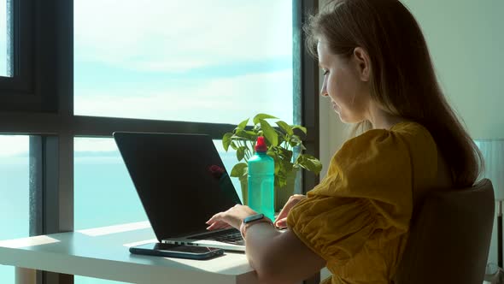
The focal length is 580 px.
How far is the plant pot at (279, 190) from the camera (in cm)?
207.6
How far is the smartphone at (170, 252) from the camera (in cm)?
124.1
